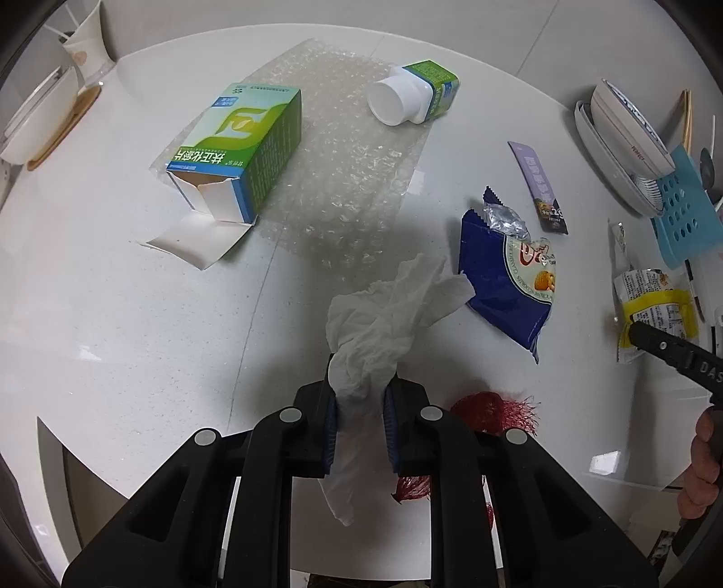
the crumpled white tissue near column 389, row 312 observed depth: 0.104 m.
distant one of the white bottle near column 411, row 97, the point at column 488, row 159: The point at column 488, row 159.
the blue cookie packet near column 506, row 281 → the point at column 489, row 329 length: 0.036 m.
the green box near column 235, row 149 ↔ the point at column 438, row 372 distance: 0.152 m.
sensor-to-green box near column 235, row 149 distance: 0.107 m.
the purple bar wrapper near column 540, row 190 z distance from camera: 0.183 m.
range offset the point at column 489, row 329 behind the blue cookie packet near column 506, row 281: 0.023 m.
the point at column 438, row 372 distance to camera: 0.143 m.
